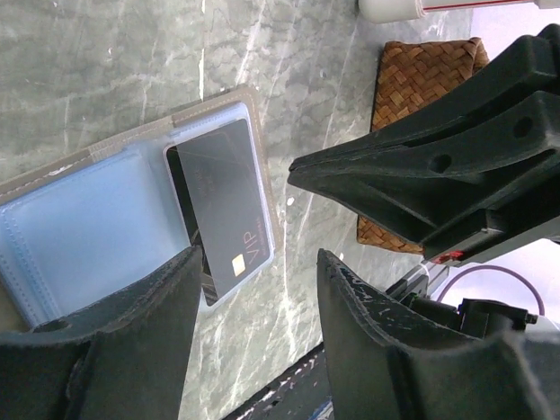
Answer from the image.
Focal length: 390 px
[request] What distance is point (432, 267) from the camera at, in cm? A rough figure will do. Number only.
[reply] 65
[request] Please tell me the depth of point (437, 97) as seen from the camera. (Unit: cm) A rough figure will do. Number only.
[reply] 32
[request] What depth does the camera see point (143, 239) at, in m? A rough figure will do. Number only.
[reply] 0.16
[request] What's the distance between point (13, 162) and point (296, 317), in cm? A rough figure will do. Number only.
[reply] 23
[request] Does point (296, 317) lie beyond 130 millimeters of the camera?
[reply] Yep.
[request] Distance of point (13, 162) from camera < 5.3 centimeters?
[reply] Nope.
